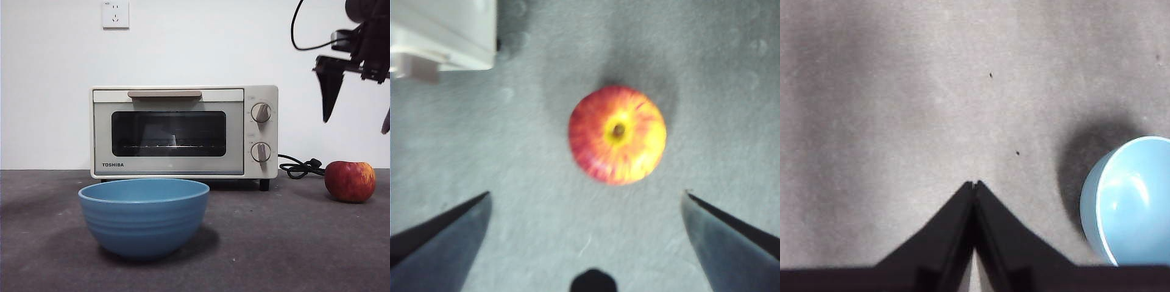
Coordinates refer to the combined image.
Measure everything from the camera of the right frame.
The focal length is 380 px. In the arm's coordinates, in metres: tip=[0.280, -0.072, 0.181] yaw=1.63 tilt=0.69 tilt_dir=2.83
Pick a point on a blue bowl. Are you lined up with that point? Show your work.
Blue bowl: at (1151, 205)
Going straight down, the gripper lands at: (910, 210)
Gap right in the picture ≈ 0.220 m
Gap up in the picture ≈ 0.005 m
Picture right, in the arm's axes = (cos(yaw), sin(yaw)) = (cos(1.63), sin(1.63)) = (-0.059, 0.998)
Picture up, in the arm's axes = (-sin(yaw), cos(yaw)) = (-0.998, -0.059)
Move = gap right × picture right + gap up × picture up = 0.220 × (-0.059, 0.998) + 0.005 × (-0.998, -0.059) = (-0.018, 0.219) m
New position = tip + move = (0.280, -0.072) + (-0.018, 0.219) = (0.262, 0.147) m
Length of the move = √((-0.018)² + 0.219²) = 0.220 m
Lined up (within 0.02 m)? 0.220 ≥ 0.02, so no
